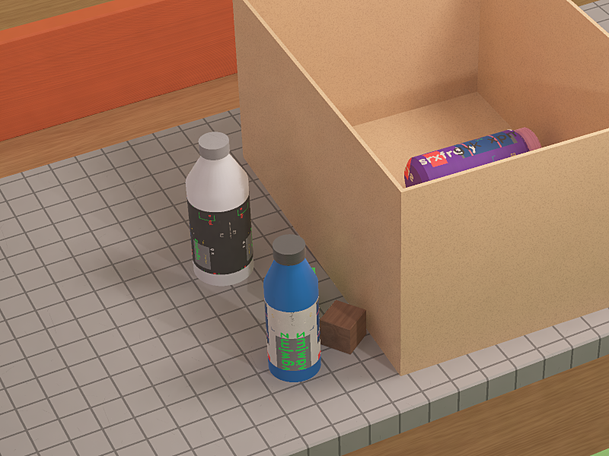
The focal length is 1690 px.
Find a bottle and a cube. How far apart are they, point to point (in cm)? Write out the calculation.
Bottle: at (219, 214), depth ~ 166.8 cm
Cube: at (342, 327), depth ~ 162.0 cm
Difference across the image ~ 16.2 cm
Depth difference = 166.8 - 162.0 = 4.8 cm
Total distance = sqrt(difference across the image**2 + depth difference**2) = sqrt(16.2**2 + 4.8**2) = 16.9 cm
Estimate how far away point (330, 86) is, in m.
1.89
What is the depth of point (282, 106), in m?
1.72
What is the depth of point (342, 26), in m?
1.85
